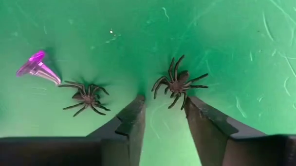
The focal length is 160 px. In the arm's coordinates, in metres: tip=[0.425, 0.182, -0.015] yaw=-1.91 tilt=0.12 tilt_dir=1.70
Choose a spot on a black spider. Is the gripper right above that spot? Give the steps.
Black spider: pixel (177, 83)
Spot straight below the gripper: (170, 105)
Offset right in the image ≈ 0.004 m
Offset up in the image ≈ 0.018 m
Image right, in the arm's axes = (cos(yaw), sin(yaw)) = (cos(-1.91), sin(-1.91)) = (-0.333, -0.943)
Image up, in the arm's axes = (-sin(yaw), cos(yaw)) = (0.943, -0.333)
Move = offset right * image right + offset up * image up = 0.004 * (-0.333, -0.943) + 0.018 * (0.943, -0.333) = (0.016, -0.010) m
Goal = tip + move = (0.425, 0.182) + (0.016, -0.010) = (0.441, 0.172) m
Distance to move = sqrt(0.016^2 + (-0.010)^2) = 0.019 m
Lined up (within 0.02 m)? 0.019 < 0.02, so yes
